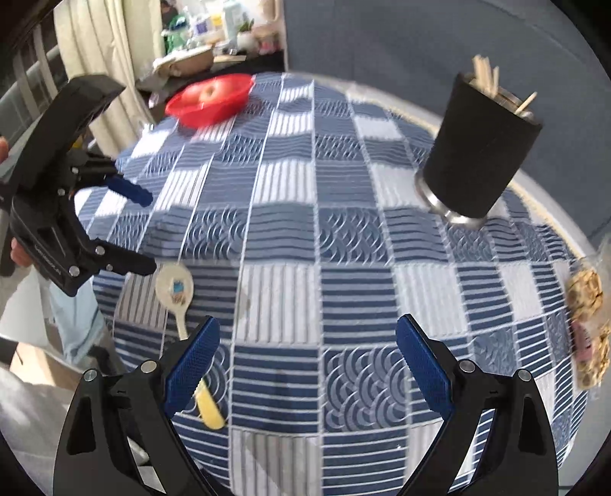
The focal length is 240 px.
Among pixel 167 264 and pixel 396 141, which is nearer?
pixel 167 264

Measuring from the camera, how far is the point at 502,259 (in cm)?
21.6

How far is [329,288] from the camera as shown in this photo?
8.22 inches

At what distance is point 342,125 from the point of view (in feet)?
1.15

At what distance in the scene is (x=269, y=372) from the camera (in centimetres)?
17.3

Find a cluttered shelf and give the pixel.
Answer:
[199,45]

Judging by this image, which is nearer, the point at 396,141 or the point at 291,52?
the point at 396,141

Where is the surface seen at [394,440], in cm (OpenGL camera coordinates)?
(7.4, -15.4, -13.7)

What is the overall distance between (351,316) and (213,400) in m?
0.14

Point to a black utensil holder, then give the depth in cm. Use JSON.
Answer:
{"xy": [483, 149], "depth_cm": 15.9}

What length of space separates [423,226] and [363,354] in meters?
0.16

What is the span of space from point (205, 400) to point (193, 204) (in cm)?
22.3

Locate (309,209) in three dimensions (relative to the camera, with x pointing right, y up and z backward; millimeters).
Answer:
(5, 49, -256)

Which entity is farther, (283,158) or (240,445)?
(283,158)

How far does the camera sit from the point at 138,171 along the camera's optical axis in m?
0.32

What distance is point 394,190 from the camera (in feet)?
0.89

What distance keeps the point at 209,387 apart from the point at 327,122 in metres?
0.41

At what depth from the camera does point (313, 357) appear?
17.9 centimetres

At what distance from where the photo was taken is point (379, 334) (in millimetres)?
186
